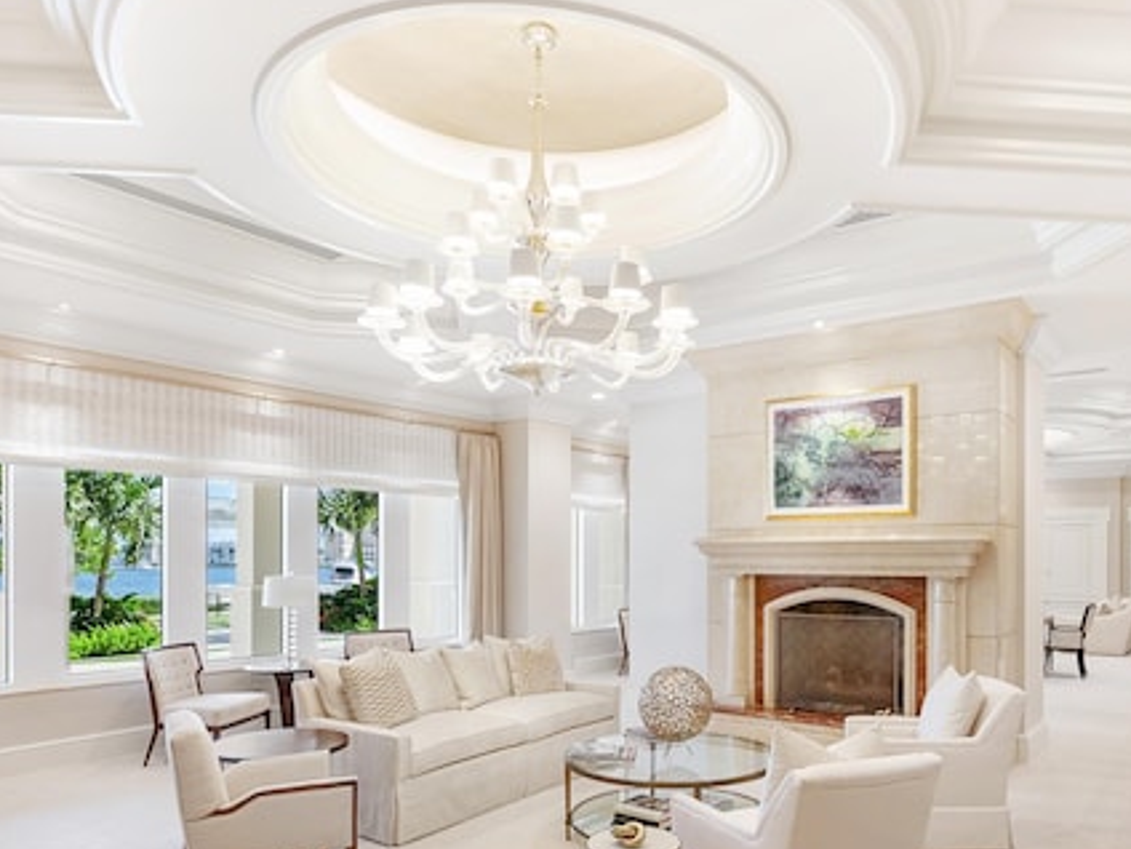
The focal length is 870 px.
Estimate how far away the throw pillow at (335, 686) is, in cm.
480.5
